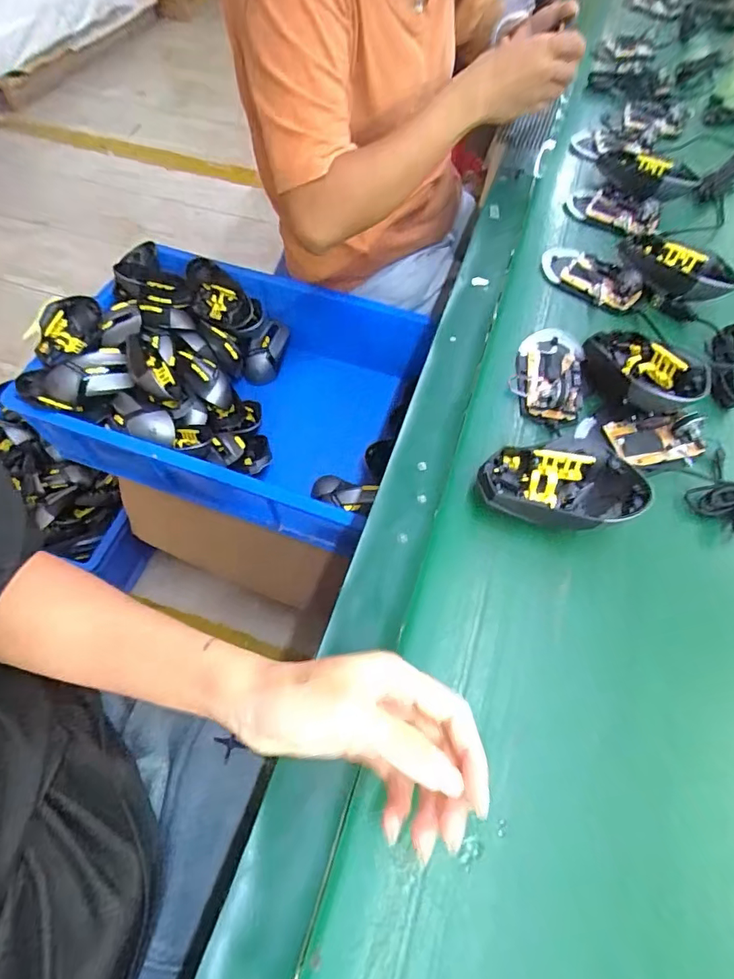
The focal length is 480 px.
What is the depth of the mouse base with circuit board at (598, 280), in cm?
50.9
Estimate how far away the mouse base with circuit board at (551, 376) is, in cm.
44.5
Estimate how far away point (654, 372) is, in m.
0.403
